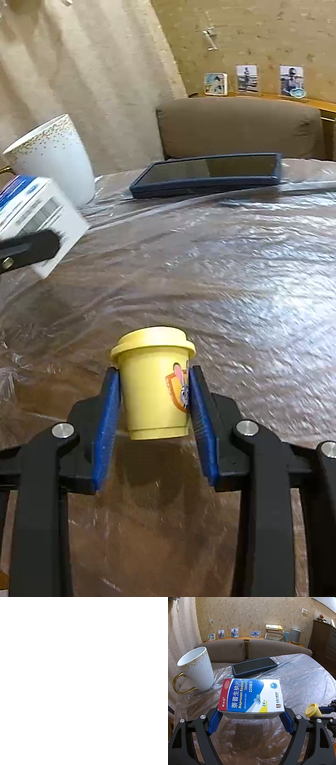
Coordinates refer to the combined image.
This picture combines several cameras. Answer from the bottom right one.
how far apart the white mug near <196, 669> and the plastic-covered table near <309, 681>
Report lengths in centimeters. approx. 35.8 cm
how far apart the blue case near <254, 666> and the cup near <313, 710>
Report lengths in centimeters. approx. 22.1 cm
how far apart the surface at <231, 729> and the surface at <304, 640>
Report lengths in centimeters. approx. 156.7 cm
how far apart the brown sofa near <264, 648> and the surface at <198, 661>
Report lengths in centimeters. approx. 97.9 cm
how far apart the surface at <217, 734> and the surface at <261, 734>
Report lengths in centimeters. approx. 9.6 cm
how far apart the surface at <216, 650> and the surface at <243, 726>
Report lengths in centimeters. approx. 121.8 cm
